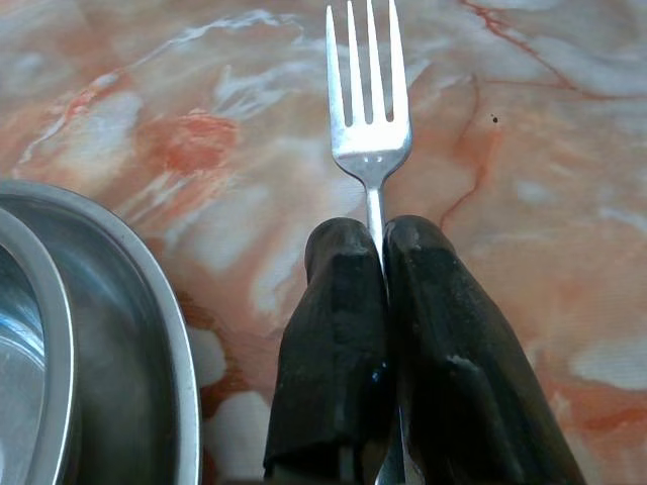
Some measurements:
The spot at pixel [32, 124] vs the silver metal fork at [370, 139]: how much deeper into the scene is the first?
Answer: 0.096 m.
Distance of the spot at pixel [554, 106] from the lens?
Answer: 0.182 m.
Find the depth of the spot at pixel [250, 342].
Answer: 0.136 m.
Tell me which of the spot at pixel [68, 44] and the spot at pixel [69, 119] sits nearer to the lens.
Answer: The spot at pixel [69, 119].
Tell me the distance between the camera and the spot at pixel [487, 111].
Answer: 0.184 m.
